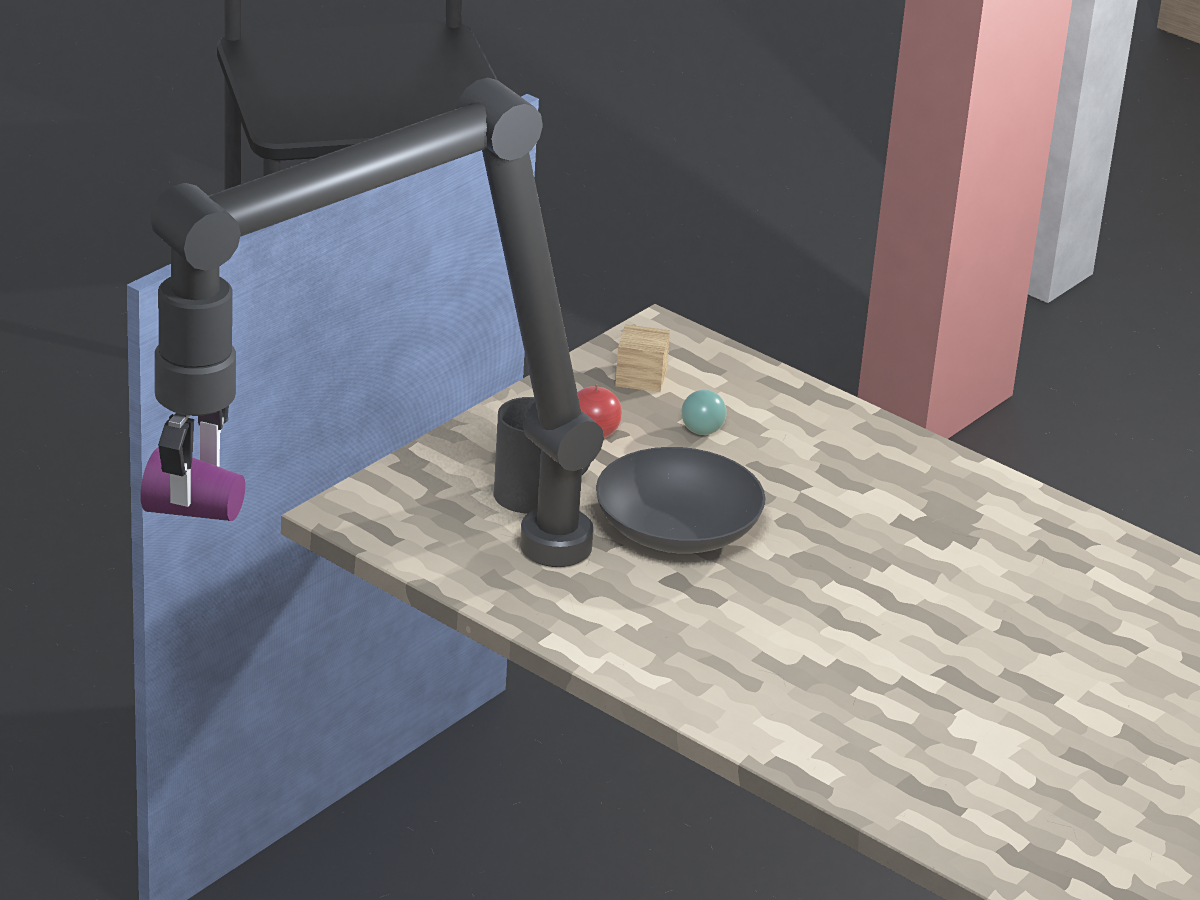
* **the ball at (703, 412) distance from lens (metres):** 3.96
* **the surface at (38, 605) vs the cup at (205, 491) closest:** cup at (205, 491)
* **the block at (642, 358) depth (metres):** 4.05
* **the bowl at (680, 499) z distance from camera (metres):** 3.86
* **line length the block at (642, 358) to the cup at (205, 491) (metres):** 0.84
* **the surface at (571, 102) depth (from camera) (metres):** 6.40
